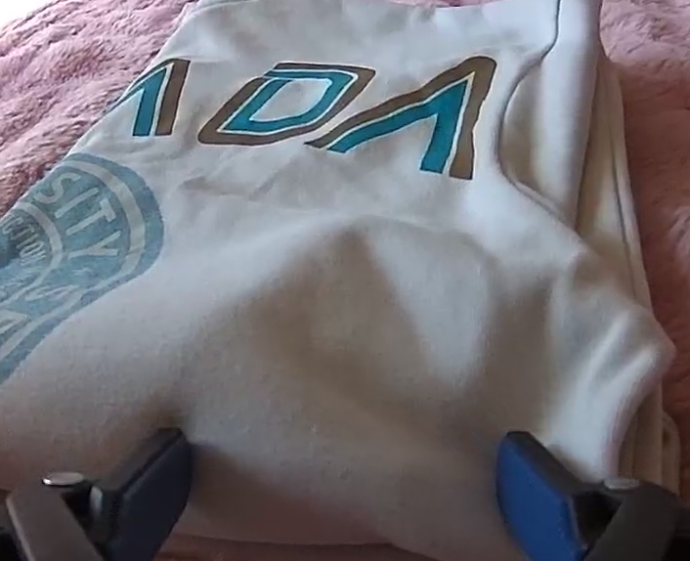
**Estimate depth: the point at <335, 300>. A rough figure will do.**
about 168 millimetres

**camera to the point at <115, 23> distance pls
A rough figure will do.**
about 569 millimetres

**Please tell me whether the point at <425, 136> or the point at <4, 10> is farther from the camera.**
the point at <4, 10>

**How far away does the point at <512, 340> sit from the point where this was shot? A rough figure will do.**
about 156 millimetres

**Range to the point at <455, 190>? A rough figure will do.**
about 216 millimetres

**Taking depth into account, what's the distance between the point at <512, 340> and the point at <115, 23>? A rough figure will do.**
about 525 millimetres

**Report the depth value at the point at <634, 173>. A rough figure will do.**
about 264 millimetres

